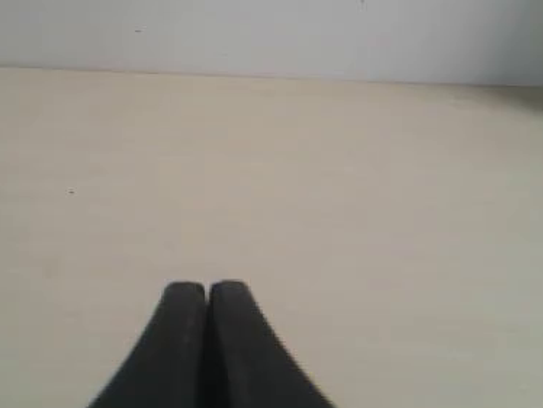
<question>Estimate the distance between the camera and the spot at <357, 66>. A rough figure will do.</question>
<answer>0.68 m</answer>
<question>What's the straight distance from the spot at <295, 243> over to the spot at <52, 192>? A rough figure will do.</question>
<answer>0.17 m</answer>
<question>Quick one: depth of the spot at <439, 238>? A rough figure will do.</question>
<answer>0.48 m</answer>
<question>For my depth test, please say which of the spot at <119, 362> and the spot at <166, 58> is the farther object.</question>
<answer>the spot at <166, 58></answer>
